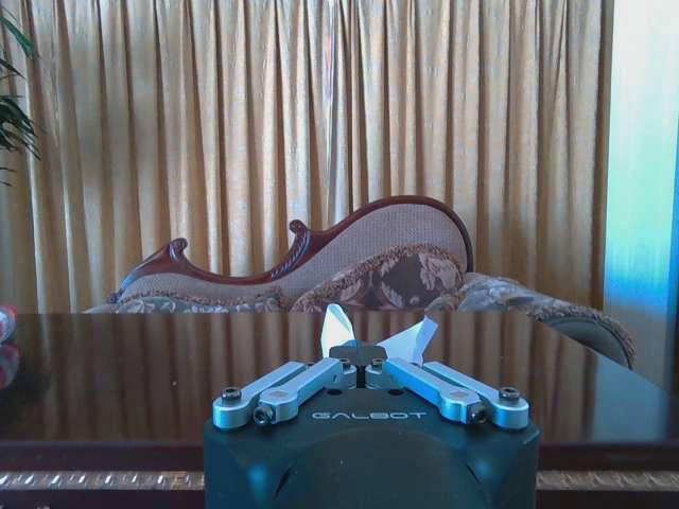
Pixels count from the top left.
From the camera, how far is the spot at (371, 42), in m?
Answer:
2.395 m
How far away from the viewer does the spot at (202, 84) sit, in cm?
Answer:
240.0 cm
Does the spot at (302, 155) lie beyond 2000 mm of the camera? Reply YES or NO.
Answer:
YES
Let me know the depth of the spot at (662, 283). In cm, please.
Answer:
168.9 cm
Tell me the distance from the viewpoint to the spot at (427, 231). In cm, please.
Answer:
186.6 cm
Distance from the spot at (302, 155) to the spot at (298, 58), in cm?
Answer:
55.1 cm
